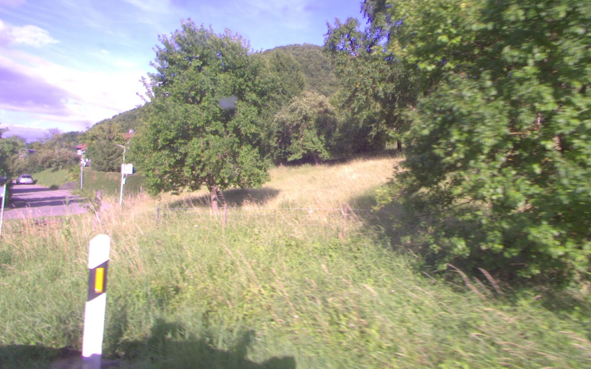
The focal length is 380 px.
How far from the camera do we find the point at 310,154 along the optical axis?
132ft

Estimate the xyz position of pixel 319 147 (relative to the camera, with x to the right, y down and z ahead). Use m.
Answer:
(2.34, -3.38, 35.78)

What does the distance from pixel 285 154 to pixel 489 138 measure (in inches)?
1680

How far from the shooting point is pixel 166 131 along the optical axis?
1349 cm

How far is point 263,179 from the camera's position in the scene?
14.9 m

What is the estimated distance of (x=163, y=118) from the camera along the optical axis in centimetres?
1361

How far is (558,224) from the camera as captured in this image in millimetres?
3452

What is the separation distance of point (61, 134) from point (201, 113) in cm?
7700

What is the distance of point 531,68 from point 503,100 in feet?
1.20

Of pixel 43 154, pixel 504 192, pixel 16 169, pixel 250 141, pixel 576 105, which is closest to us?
pixel 576 105

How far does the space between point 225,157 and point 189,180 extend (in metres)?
4.11

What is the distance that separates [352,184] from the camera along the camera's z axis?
21313 mm

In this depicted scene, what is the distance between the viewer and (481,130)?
3492mm

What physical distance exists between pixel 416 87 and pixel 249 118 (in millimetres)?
9675

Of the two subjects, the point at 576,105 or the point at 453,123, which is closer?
the point at 576,105

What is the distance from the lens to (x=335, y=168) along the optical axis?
1263 inches

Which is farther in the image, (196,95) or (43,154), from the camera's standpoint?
(43,154)

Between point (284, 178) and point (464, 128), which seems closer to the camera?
point (464, 128)

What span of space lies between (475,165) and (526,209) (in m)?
0.88

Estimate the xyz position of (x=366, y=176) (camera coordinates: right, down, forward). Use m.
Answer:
(4.69, -0.52, 24.29)

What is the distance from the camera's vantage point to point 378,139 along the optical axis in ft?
156

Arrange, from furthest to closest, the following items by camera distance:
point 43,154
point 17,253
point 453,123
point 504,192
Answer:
point 43,154, point 17,253, point 453,123, point 504,192

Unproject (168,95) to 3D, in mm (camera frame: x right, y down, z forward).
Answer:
(-5480, -3730, 16628)
